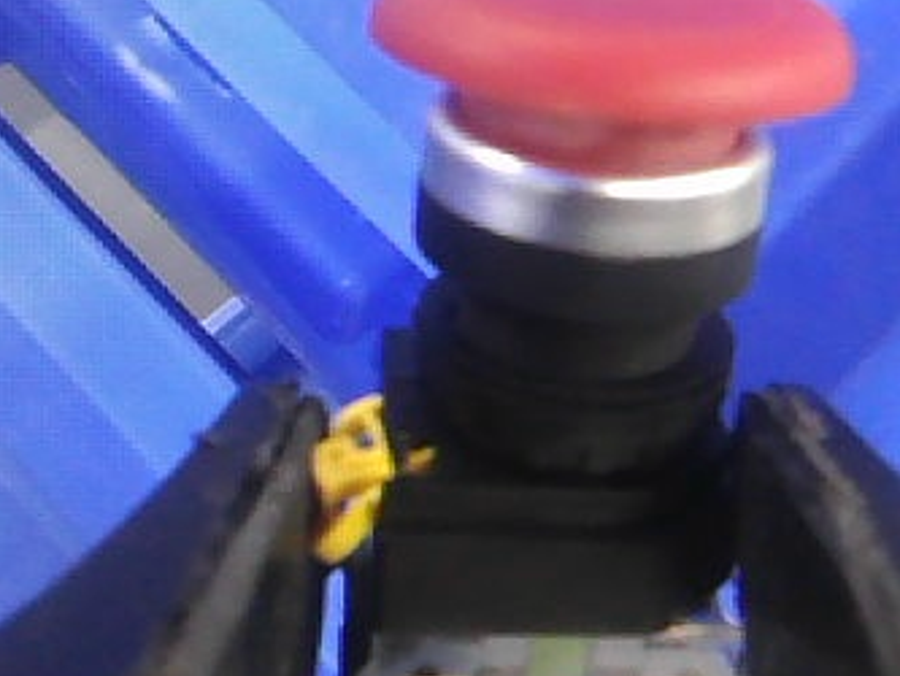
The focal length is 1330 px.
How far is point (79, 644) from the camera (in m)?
0.075
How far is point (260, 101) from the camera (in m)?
0.238
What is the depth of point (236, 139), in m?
0.247
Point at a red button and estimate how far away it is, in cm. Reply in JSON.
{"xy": [587, 55], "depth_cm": 9.9}
